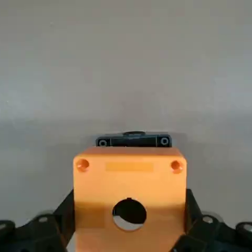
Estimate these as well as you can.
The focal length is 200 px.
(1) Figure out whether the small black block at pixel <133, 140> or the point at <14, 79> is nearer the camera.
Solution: small black block at pixel <133, 140>
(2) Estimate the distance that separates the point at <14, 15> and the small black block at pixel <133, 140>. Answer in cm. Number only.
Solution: 17.8
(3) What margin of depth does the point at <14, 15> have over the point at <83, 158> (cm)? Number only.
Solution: 9.2
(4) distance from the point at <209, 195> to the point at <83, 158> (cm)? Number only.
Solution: 15.5
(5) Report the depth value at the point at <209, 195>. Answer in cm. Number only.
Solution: 21.3
